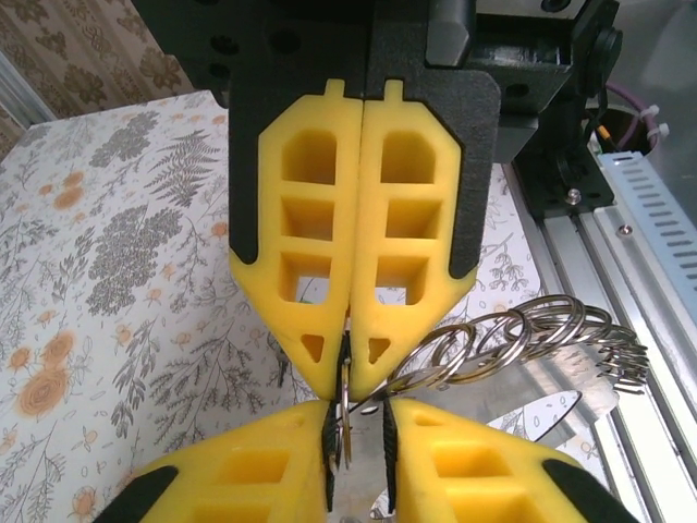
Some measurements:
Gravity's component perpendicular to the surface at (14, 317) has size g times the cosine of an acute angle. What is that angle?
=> 0 degrees
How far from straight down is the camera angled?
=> 40 degrees
